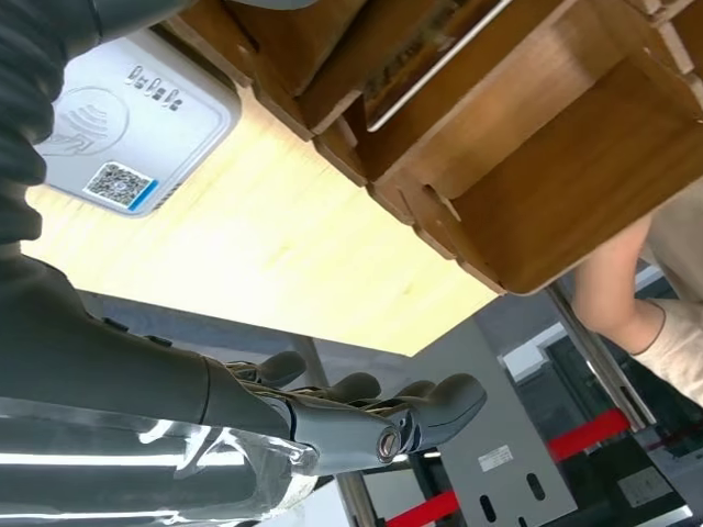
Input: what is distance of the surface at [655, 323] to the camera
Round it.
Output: 24 inches
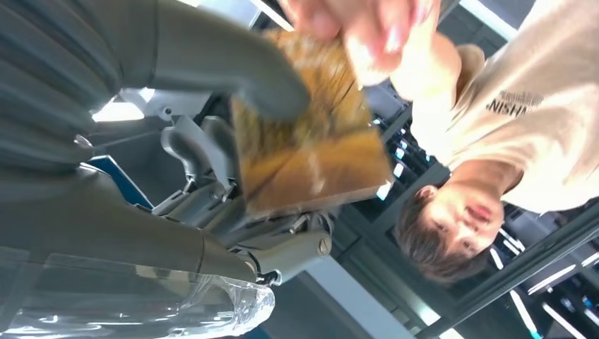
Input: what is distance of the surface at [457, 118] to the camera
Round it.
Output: 26 inches
